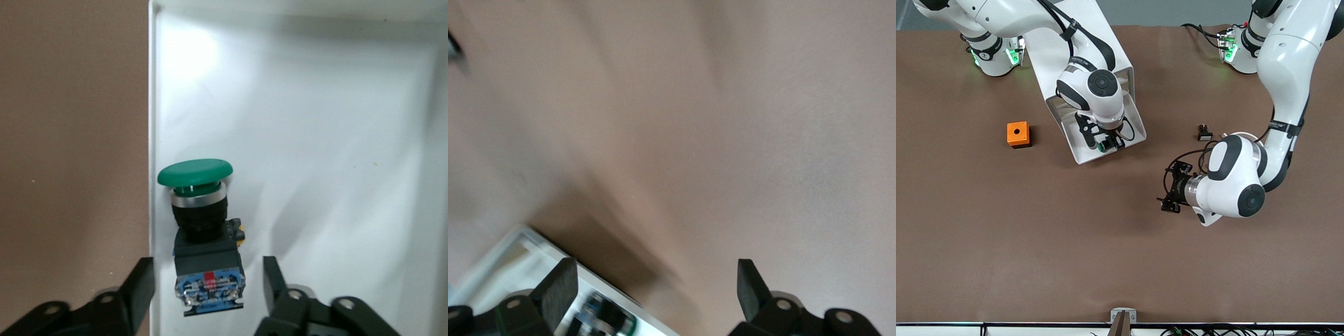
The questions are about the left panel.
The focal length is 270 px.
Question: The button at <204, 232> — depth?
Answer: 160 mm

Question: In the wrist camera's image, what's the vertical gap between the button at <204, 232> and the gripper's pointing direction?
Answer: Up by 23 mm

